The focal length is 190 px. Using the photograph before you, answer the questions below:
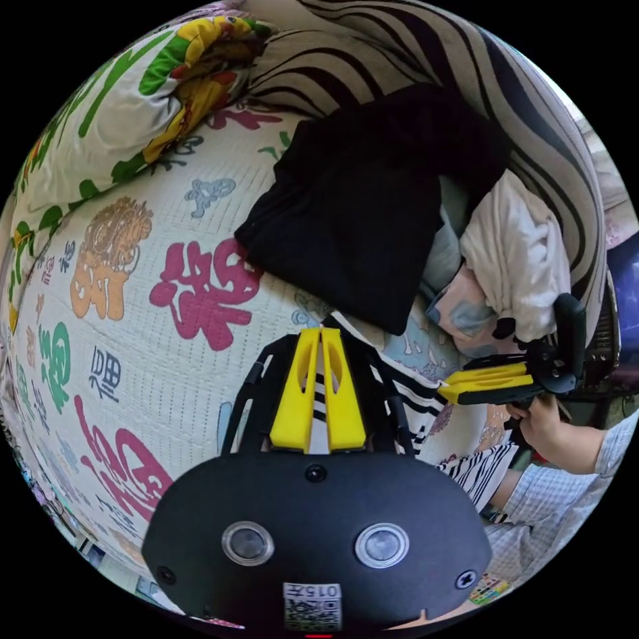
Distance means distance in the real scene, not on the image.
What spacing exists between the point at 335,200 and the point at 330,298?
11.9 centimetres

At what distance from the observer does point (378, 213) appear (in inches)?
7.44

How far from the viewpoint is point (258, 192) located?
8.85 inches

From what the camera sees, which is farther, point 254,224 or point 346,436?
point 254,224

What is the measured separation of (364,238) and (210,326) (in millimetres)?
198

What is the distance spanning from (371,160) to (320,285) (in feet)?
0.59

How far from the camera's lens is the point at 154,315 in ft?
0.58

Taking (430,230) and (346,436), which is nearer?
(346,436)

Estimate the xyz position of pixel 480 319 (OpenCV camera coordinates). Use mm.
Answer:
(232, -2, 215)

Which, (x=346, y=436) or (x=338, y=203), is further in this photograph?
(x=338, y=203)

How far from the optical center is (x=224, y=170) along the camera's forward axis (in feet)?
0.70

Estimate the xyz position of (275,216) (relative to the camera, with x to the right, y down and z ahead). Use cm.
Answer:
(-5.0, -11.6, 19.4)

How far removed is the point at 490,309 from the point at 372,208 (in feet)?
0.71

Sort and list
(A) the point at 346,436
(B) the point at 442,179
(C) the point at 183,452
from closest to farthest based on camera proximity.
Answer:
(A) the point at 346,436, (C) the point at 183,452, (B) the point at 442,179

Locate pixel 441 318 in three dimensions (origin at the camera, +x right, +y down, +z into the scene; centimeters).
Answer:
(17.2, -0.3, 23.5)

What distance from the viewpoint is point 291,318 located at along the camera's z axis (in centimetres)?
21.6

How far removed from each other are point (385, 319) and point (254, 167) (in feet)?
0.96

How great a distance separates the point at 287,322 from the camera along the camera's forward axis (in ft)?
0.70

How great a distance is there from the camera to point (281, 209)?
19.8 cm

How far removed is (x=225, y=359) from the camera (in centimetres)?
19.3

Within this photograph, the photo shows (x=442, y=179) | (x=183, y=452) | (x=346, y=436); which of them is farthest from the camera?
(x=442, y=179)

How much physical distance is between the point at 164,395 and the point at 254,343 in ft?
0.42

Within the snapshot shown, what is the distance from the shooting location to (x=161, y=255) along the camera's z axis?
186 mm
